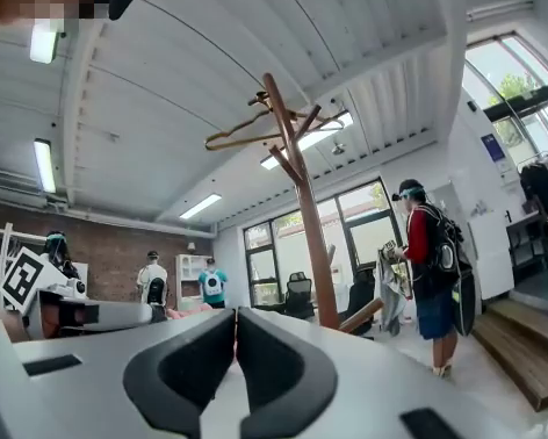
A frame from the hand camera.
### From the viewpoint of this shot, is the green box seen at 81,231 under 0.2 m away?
Can't see any green box

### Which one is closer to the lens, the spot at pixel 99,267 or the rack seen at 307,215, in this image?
rack seen at 307,215

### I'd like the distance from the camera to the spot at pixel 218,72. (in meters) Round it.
1.3

